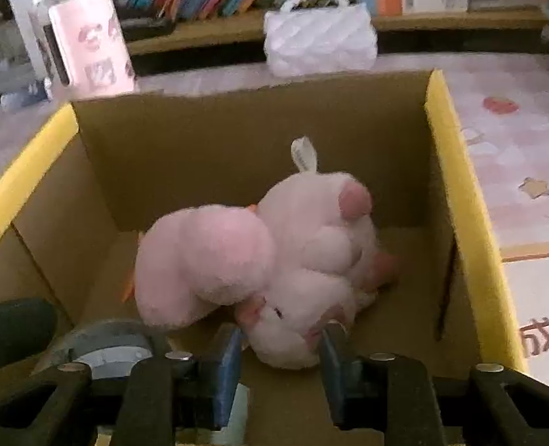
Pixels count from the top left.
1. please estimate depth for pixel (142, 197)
345mm
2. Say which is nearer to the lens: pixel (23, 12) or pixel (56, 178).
Pixel (56, 178)
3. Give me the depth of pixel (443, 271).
242mm
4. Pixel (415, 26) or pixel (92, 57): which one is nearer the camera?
Pixel (92, 57)
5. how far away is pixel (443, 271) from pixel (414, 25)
434mm
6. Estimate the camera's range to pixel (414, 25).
566mm
